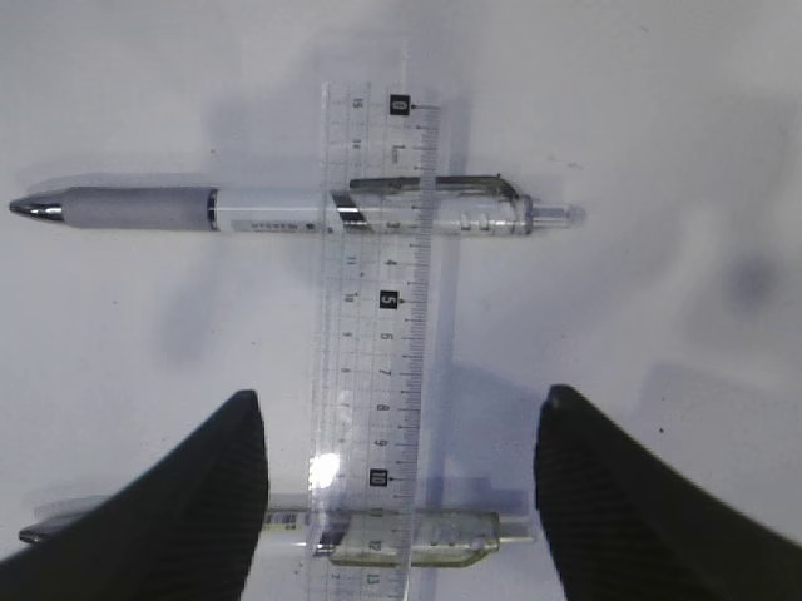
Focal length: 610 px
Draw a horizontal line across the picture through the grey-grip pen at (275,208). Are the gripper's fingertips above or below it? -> below
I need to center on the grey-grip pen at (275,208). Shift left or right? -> left
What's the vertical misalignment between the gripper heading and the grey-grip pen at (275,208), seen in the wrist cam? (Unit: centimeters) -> up: 2.2
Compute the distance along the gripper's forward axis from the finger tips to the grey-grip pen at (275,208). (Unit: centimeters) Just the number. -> 5.7
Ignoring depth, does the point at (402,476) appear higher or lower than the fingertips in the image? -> lower
